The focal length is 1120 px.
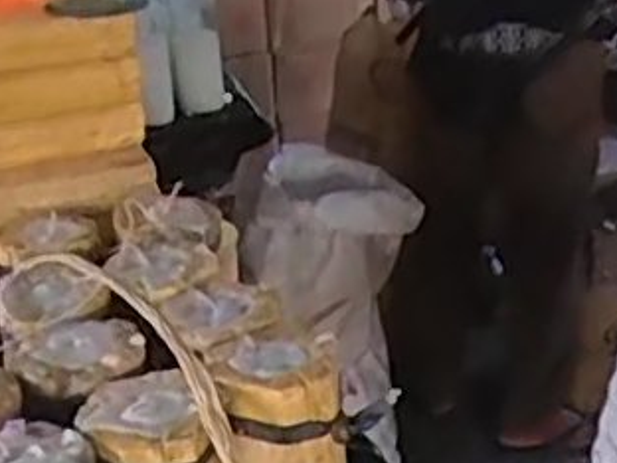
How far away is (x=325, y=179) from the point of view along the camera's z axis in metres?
1.902

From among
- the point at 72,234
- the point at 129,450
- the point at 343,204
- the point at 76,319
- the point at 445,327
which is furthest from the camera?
the point at 445,327

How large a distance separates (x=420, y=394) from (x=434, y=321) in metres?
0.144

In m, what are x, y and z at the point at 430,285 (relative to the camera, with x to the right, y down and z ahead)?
(0.230, 0.103, 2.134)

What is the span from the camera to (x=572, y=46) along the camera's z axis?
1845mm

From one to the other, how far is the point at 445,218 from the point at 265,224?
494 mm

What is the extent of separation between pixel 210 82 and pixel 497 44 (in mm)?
507

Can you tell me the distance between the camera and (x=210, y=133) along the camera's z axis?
1635mm

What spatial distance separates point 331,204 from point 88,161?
812mm

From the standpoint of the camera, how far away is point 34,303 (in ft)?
2.662

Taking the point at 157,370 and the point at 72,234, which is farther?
the point at 72,234

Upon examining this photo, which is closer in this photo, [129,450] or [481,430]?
[129,450]

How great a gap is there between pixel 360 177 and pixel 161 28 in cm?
51.2

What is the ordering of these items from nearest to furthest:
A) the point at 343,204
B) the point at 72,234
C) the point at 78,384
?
the point at 78,384, the point at 72,234, the point at 343,204

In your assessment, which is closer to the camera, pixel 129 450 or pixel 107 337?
pixel 129 450

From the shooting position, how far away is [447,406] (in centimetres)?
219.8

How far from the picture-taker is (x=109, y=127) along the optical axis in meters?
1.021

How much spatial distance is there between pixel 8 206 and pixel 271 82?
80.27 inches

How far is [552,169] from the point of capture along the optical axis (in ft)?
6.572

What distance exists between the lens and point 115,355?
2.414 ft

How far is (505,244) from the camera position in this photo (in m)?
2.126

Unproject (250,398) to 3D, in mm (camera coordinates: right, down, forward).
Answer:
(-37, 105, 701)

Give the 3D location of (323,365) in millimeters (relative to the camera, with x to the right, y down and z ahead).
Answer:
(10, 86, 720)
